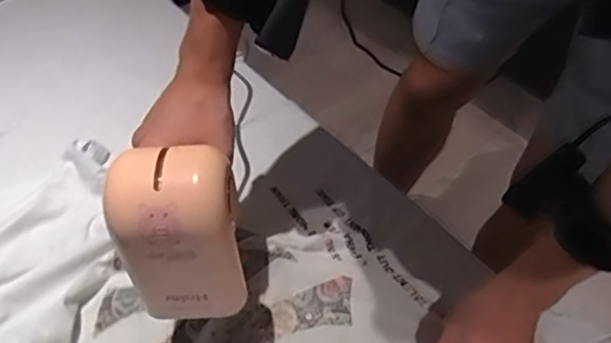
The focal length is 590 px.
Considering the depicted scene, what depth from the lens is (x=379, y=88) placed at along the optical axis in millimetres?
1488

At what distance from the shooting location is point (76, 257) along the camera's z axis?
645 millimetres

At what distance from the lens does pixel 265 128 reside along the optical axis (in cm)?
79.3

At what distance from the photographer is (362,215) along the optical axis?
0.727 meters

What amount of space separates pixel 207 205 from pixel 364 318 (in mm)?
275

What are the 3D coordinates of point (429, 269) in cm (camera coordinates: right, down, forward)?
(14.6, 11.5, 69.3)

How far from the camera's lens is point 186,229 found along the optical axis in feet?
1.370

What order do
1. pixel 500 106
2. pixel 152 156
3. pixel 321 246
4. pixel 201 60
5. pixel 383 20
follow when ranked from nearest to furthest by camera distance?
pixel 152 156 < pixel 201 60 < pixel 321 246 < pixel 500 106 < pixel 383 20

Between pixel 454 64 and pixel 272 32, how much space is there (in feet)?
1.127

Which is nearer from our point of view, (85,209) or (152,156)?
(152,156)

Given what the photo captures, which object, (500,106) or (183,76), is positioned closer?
(183,76)

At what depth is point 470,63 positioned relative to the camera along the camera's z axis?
0.747 m

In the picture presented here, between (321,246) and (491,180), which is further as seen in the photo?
(491,180)

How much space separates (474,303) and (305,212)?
25.2cm

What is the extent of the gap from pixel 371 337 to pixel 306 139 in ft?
0.911

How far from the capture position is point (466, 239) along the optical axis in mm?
1316

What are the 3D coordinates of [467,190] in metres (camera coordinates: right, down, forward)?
(0.379, 0.043, 1.377)

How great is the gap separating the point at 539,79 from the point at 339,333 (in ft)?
2.460

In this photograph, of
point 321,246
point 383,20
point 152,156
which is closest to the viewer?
point 152,156

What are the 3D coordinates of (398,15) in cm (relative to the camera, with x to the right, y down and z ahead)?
(28.1, -47.4, 179.0)

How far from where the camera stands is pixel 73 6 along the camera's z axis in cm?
98.9

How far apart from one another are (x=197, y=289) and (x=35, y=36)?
0.678 meters

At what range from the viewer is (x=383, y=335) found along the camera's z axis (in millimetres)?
617
